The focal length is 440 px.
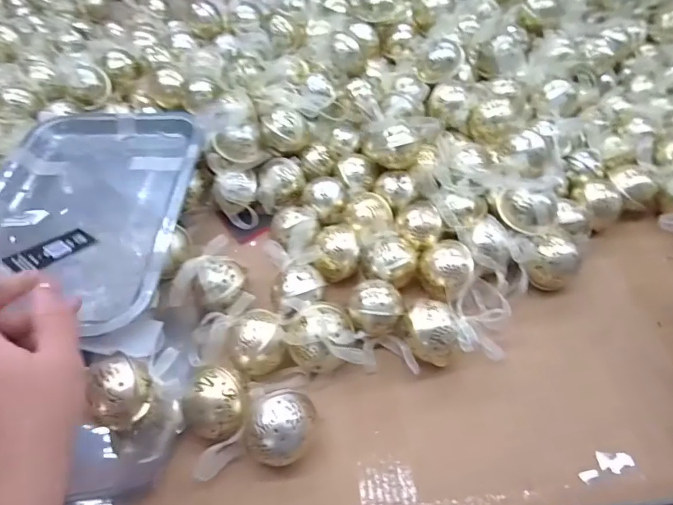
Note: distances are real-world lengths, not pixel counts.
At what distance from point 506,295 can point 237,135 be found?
0.34 meters

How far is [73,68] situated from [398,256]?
0.50 m

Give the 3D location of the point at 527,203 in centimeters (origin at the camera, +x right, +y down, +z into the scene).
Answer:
(18.9, -4.8, 43.7)

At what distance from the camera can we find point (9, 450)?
21.9 cm

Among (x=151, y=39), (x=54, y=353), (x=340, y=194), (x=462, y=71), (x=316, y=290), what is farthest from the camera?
(x=151, y=39)

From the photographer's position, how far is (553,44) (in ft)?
1.92

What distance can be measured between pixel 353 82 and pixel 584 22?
368 mm

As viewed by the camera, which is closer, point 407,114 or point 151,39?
point 407,114

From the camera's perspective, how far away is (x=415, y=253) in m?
0.45

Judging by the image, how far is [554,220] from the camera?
0.45 metres

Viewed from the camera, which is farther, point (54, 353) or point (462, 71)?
point (462, 71)

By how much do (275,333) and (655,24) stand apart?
2.475 ft

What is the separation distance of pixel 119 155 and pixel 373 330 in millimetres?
373

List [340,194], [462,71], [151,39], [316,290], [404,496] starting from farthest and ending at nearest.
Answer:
[151,39] > [462,71] > [340,194] > [316,290] > [404,496]

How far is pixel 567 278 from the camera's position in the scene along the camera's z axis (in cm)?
44.5

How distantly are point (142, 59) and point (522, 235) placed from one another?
0.57m

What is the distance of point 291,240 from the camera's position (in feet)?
1.50

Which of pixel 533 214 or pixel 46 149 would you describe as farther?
pixel 46 149

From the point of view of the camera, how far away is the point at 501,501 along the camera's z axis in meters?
0.34

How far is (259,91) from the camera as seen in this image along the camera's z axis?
1.825 ft

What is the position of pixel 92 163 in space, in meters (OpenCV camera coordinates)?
(-0.289, -0.106, 0.524)

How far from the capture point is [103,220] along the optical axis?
1.523ft

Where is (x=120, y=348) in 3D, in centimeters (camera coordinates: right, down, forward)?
(-18.0, 8.0, 37.0)
